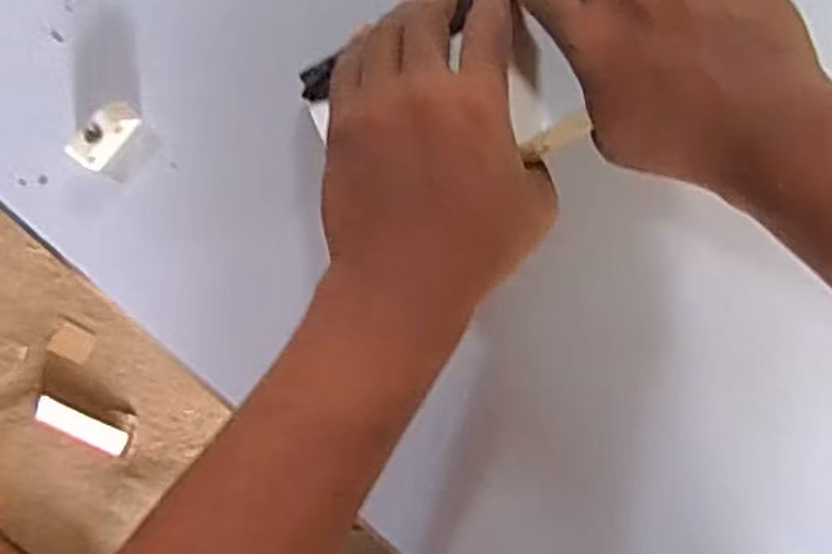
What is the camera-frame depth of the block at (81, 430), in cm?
135.9
